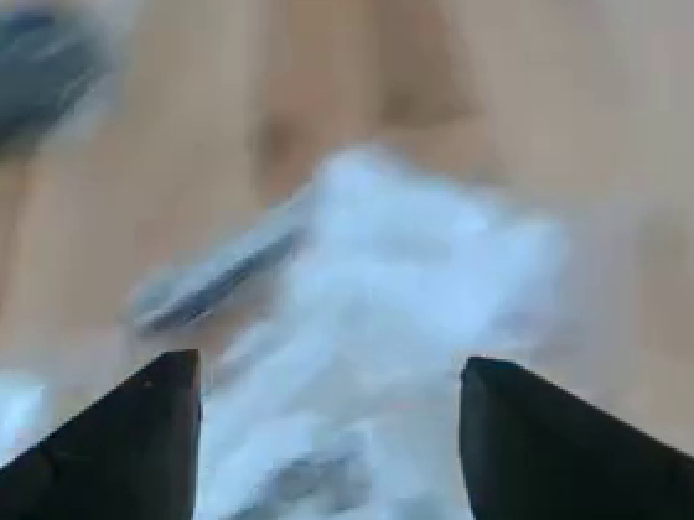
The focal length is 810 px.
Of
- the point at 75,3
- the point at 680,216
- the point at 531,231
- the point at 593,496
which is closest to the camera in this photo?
the point at 593,496

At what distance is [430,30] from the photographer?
30.8 cm

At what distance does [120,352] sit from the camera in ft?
0.819

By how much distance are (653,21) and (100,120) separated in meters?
0.207

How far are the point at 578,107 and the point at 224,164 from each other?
0.123 m

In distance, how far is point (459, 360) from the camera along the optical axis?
0.708 ft

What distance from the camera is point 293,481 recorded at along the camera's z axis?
0.187m

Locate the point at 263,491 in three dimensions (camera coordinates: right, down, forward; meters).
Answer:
(-0.020, 0.054, 0.186)

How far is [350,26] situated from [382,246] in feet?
0.414

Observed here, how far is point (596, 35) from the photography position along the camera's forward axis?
29.5 centimetres

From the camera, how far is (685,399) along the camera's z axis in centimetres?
22.1

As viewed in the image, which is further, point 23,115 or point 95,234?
point 23,115

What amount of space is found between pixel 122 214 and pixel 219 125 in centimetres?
5.0

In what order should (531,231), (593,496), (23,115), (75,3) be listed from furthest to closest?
(75,3)
(23,115)
(531,231)
(593,496)

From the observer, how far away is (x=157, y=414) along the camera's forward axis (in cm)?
8.2

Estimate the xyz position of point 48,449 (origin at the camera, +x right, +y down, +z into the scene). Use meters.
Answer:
(-0.028, 0.018, 0.072)

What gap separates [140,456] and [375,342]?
14.0cm

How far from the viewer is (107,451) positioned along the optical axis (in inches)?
2.84

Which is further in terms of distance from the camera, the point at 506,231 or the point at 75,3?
the point at 75,3

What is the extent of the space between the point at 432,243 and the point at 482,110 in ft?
0.255

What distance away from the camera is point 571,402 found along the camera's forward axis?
9.1 centimetres

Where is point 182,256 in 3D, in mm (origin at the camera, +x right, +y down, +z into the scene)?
(-56, -1, 267)

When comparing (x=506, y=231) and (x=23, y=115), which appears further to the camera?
(x=23, y=115)
